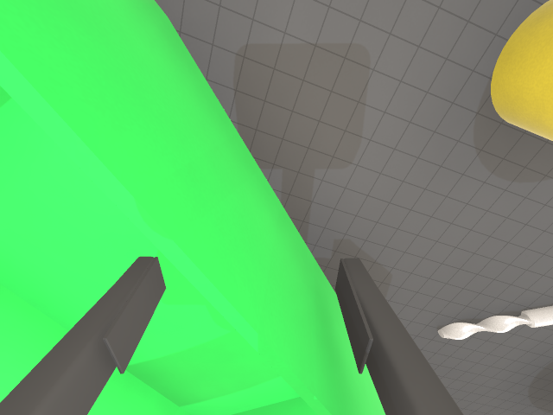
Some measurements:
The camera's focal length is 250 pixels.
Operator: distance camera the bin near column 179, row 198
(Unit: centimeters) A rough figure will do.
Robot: 5 cm
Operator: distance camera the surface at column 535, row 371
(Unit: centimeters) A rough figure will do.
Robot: 19 cm
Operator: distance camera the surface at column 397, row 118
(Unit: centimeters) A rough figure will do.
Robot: 11 cm
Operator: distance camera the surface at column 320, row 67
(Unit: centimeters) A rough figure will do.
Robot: 10 cm
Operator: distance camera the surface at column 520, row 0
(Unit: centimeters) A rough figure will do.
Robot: 9 cm
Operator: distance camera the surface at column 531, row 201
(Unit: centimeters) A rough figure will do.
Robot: 12 cm
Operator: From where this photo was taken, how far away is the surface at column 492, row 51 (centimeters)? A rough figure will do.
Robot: 9 cm
